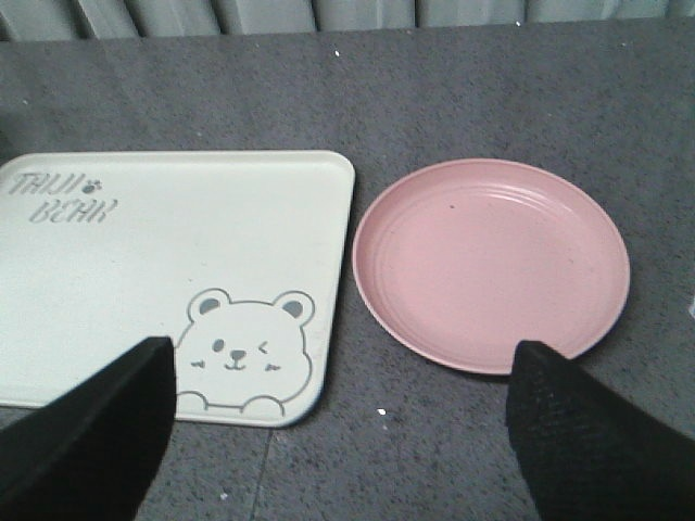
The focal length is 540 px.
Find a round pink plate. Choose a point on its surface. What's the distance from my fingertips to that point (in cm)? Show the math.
Where the fingertips would meet: pixel (347, 378), depth: about 12.0 cm
Round pink plate: pixel (481, 255), depth: about 43.7 cm
Forward = object depth - fingertip depth = 43.7 - 12.0 = 31.7 cm
Right of the fingertips: about 10.9 cm
Down from the fingertips: about -2.1 cm
Straight-line distance = sqrt(forward^2 + right^2 + down^2) = sqrt(31.7^2 + 10.9^2 + (-2.1)^2) = 33.6 cm
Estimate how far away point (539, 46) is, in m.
0.627
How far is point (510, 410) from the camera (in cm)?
12.3
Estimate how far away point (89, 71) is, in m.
0.711
